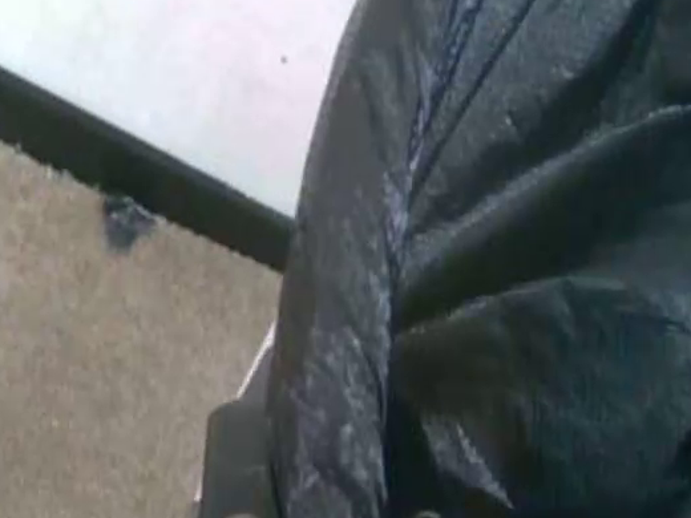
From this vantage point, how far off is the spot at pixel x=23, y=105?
about 489 mm
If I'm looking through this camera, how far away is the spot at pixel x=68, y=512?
about 429 mm
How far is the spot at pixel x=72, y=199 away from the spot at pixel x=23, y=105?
about 69 mm
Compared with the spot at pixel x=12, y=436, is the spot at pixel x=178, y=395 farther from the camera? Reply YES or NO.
YES
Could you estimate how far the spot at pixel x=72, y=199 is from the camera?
about 524 mm
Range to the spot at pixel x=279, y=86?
about 501 mm
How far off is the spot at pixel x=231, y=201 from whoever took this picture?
about 570 mm
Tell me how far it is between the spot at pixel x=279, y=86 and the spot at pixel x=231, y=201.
about 104 mm
